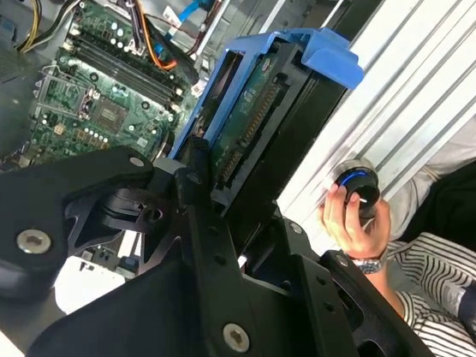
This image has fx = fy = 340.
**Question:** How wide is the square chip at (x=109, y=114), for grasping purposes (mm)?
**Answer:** About 41 mm.

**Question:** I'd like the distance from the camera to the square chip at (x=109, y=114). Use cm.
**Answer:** About 47.0 cm.

